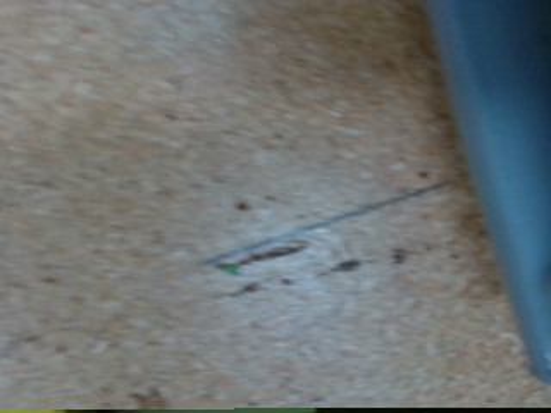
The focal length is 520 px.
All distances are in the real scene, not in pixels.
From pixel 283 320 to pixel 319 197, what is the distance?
1.25 inches

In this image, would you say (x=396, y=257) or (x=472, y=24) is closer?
(x=472, y=24)

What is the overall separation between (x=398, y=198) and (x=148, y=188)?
60mm

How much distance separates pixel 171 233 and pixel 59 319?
0.035m

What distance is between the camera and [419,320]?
128mm

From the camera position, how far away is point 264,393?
0.130 m

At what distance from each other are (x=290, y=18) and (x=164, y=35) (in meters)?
0.030

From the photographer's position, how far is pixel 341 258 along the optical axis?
128mm

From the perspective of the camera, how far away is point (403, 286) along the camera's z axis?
128mm

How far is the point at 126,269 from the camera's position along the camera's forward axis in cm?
12.9

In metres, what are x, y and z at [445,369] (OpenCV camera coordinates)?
(0.039, 0.040, 0.129)

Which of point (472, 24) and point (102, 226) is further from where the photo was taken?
point (102, 226)

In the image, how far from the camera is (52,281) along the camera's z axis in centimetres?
13.0

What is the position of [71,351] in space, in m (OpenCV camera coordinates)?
(-0.052, 0.036, 0.131)

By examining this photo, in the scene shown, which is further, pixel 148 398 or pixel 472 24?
pixel 148 398

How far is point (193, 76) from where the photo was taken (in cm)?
12.5

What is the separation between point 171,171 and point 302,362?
2.22 inches

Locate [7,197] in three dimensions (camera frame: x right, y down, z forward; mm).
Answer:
(-67, -2, 128)

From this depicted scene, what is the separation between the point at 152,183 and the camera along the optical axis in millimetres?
127

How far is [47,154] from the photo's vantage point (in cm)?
12.7

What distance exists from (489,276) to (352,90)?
0.181 feet
